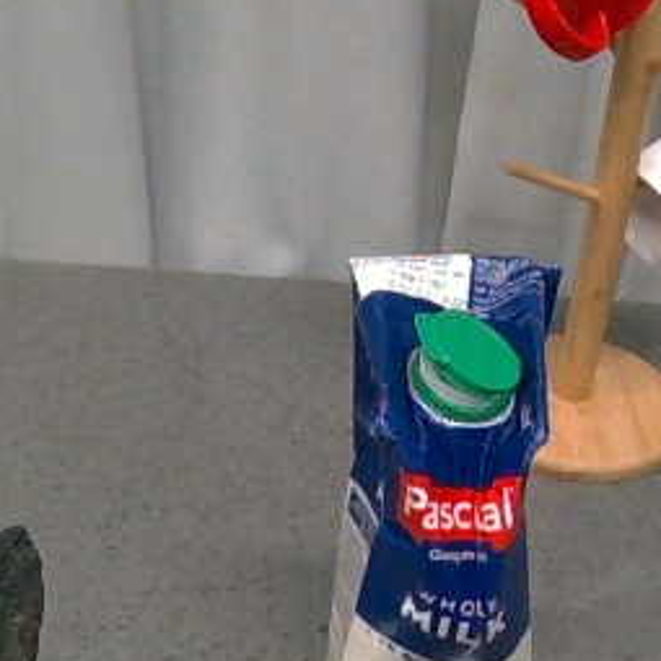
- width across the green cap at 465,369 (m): 0.030
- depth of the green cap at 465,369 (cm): 28.6
